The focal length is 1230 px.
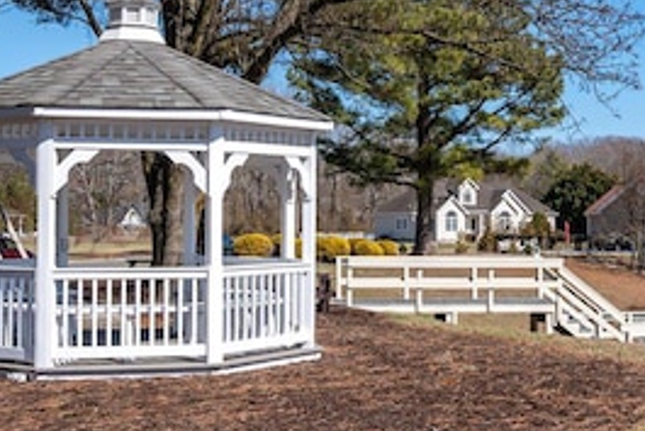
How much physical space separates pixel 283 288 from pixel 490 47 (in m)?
10.2

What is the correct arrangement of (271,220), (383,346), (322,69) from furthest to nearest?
(271,220) > (322,69) > (383,346)

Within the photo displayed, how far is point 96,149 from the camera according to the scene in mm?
12073

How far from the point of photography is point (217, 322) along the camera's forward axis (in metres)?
12.3

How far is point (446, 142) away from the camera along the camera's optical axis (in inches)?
1261

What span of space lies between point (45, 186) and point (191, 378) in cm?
231

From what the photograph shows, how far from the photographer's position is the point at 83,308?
12.2 metres

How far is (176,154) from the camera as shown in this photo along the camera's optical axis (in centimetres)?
1214

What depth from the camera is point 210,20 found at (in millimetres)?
17033

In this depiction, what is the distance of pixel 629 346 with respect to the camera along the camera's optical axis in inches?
599

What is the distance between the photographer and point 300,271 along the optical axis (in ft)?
43.7

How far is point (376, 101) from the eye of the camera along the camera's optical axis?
30973 millimetres

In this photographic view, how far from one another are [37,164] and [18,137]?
39 centimetres

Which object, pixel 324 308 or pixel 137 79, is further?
pixel 324 308

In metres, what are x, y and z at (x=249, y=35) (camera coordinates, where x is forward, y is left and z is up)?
(17.66, 1.05, 2.60)

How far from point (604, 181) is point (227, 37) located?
51562 mm

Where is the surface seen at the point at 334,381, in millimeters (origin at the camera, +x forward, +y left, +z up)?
(11651, -124, -1543)

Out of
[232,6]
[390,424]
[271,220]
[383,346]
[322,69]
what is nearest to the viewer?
[390,424]

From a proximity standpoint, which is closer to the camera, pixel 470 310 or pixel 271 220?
pixel 470 310

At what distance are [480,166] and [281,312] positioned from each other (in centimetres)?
2003

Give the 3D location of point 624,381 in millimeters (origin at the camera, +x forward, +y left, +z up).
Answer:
(11412, -2824, -1549)

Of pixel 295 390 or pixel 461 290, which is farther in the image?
pixel 461 290

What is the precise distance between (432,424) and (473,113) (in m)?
22.8
